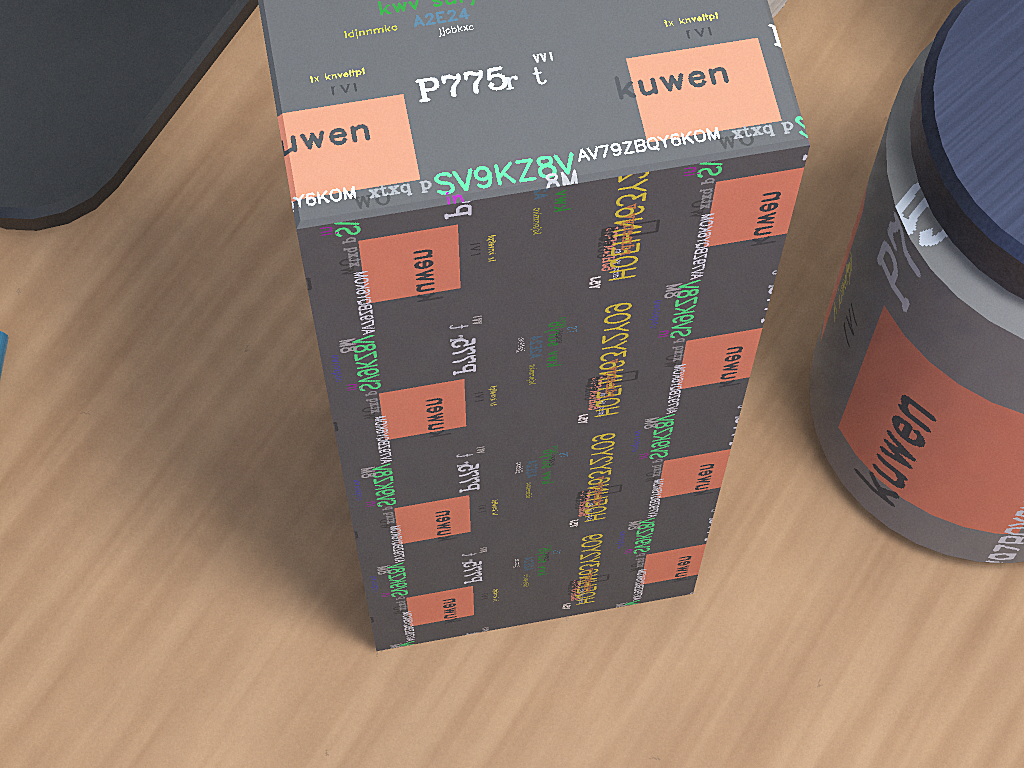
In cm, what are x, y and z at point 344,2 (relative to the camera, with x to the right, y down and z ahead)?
(-2.5, -5.7, 30.4)

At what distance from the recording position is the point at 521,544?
0.424 meters

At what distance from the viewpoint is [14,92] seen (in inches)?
20.60

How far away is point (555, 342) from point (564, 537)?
95 millimetres

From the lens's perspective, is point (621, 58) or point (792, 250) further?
point (792, 250)

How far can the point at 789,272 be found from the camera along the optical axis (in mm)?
513

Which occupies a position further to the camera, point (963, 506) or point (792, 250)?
point (792, 250)

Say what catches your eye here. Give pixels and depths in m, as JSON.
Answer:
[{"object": "box", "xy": [533, 284], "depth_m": 0.318}]

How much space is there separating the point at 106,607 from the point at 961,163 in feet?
0.742

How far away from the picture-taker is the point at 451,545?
416 millimetres

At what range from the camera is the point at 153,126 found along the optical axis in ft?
1.713

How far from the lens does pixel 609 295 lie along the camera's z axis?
0.326 metres

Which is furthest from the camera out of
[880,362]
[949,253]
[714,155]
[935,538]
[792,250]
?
[792,250]

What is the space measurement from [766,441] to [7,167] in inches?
8.00

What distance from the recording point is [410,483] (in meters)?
0.382

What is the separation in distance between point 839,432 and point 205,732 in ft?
0.529

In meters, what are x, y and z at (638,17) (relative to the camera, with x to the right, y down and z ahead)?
(0.019, -0.055, 0.303)

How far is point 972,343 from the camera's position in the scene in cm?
38.9
